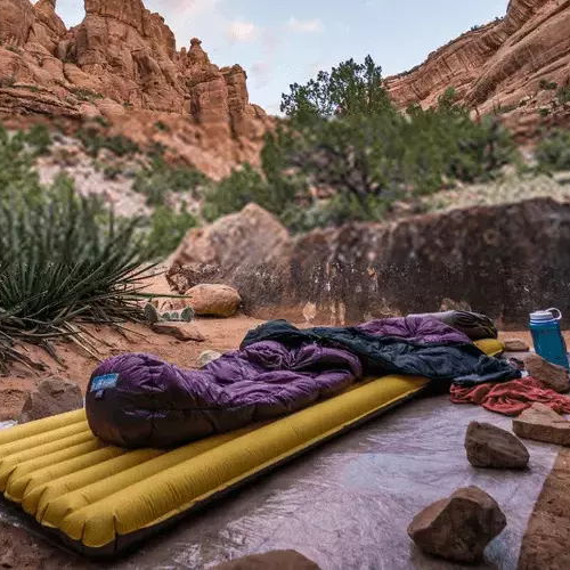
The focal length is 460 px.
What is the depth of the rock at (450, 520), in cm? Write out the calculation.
Endpoints: (483, 490), (433, 557)
Physical size: about 19.8 cm
Apparent size = sqrt((483 - 433)^2 + (557 - 490)^2) = 84 px
Distance from the camera = focal length * physical size / apparent size = 460 * 19.8 / 84 = 108.4 cm
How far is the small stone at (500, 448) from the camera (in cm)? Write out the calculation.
Endpoints: (464, 449), (527, 449)
Physical size: about 21.5 cm
Apparent size = 527 - 464 = 63 px
Distance from the camera = focal length * physical size / apparent size = 460 * 21.5 / 63 = 157.0 cm
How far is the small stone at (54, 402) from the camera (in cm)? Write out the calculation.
Endpoints: (20, 410), (82, 394)
Physical size: about 31.1 cm
Apparent size = sqrt((82 - 20)^2 + (410 - 394)^2) = 64 px
Distance from the camera = focal length * physical size / apparent size = 460 * 31.1 / 64 = 223.5 cm
